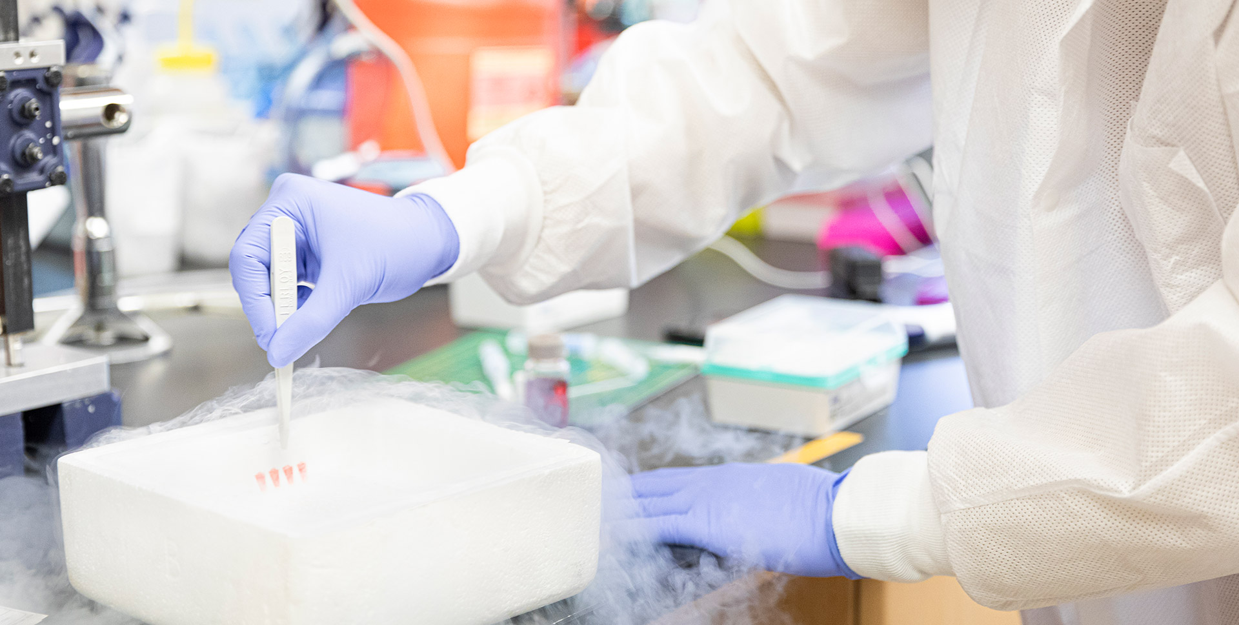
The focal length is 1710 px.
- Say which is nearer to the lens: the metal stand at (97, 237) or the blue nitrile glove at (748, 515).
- the blue nitrile glove
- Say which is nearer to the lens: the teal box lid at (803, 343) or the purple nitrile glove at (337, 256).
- the purple nitrile glove
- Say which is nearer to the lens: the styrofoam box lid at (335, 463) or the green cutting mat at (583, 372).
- the styrofoam box lid
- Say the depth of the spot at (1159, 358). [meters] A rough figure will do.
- about 0.97 meters
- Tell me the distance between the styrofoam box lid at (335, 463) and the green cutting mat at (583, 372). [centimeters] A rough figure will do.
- about 47 centimeters
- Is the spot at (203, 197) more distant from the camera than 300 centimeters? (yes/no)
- no
